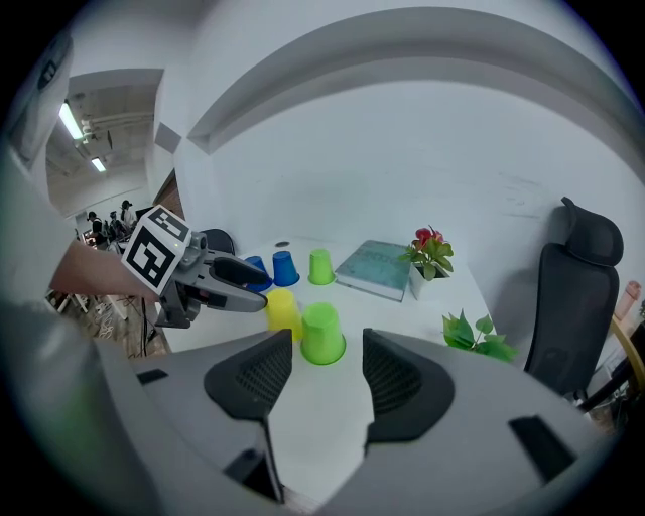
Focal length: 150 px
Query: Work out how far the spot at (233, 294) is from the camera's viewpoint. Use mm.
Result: 174 millimetres
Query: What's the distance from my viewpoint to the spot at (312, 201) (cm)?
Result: 60.5 centimetres
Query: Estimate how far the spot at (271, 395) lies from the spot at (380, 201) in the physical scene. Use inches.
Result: 21.0 inches
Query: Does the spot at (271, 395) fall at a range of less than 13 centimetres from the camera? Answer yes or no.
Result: yes
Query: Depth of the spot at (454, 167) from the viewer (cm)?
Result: 32.8 centimetres
